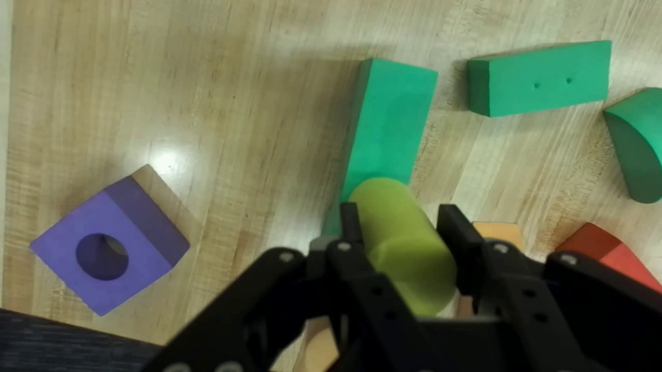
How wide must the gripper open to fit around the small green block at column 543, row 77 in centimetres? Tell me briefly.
3.8 centimeters or so.
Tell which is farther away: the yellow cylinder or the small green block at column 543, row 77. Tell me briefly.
My answer is the small green block.
